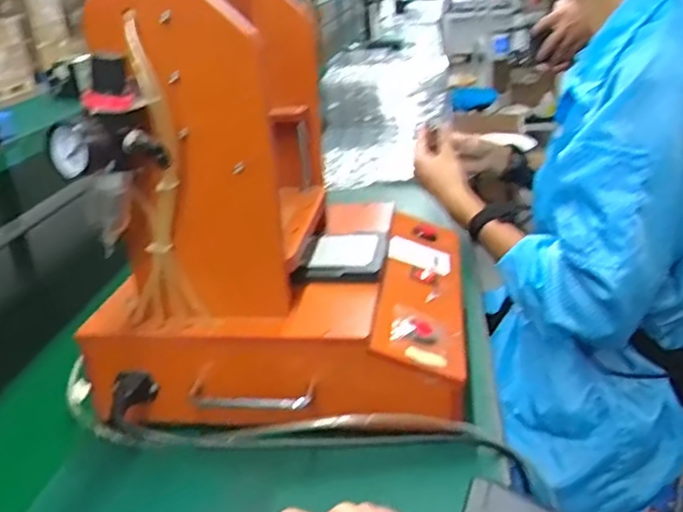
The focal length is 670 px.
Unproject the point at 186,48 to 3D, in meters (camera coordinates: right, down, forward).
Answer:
(-0.120, -0.160, 0.511)

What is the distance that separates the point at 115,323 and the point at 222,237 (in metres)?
0.13

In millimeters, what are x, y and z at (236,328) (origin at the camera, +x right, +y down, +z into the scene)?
(-94, 65, 600)

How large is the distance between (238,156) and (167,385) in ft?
0.75

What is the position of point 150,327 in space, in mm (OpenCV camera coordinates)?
(-174, 65, 605)

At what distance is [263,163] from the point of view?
0.54 metres

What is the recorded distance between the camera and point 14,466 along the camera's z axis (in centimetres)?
60.0

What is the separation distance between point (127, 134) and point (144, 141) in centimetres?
1.3

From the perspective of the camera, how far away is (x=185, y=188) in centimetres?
55.5

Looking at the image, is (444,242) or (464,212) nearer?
(444,242)

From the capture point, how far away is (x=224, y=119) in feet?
1.73

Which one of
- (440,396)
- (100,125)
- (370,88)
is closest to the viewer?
(100,125)

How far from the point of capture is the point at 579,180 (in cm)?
75.0

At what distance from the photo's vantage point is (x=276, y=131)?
73.9cm

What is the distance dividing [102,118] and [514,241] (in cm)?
54.9

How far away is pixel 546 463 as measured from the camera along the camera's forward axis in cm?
90.5

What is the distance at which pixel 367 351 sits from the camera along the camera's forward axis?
58.1 centimetres

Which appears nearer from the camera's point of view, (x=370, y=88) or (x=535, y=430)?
(x=535, y=430)

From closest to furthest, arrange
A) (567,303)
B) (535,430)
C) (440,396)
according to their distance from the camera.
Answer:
(440,396) < (567,303) < (535,430)

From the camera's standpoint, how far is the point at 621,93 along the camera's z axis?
728 millimetres

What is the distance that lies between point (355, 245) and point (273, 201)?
18.5 centimetres

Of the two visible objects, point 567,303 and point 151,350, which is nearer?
point 151,350

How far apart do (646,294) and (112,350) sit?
22.96 inches
